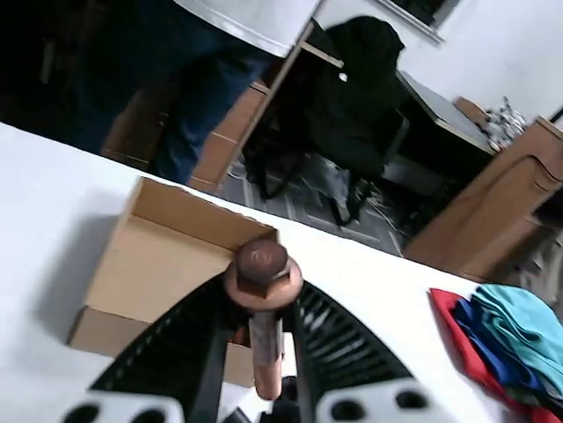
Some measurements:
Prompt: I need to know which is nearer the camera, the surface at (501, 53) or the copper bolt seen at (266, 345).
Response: The copper bolt seen at (266, 345), it seems.

